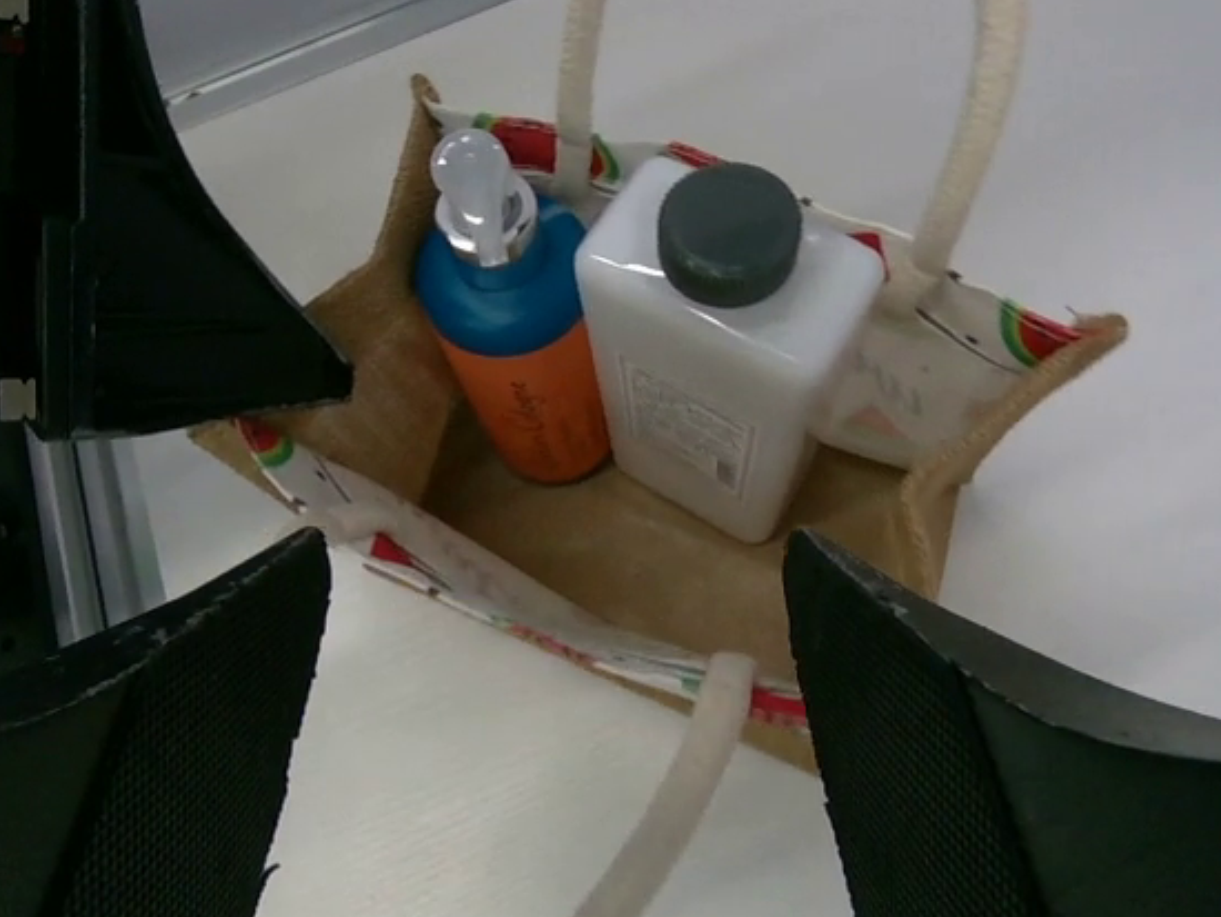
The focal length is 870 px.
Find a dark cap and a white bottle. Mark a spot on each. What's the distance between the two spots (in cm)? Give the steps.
Dark cap: at (731, 220), depth ~ 21.2 cm
White bottle: at (724, 300), depth ~ 21.6 cm
Difference in the image plane ~ 1.9 cm
Depth difference = 21.6 - 21.2 = 0.4 cm
Total distance = sqrt(difference in the image plane**2 + depth difference**2) = sqrt(1.9**2 + 0.4**2) = 1.9 cm
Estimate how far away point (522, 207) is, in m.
0.241
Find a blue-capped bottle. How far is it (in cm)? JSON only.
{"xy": [498, 294], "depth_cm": 25.5}
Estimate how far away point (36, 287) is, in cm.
18.3
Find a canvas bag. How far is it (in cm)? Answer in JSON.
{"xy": [957, 360], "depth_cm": 25.7}
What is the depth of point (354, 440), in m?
0.284
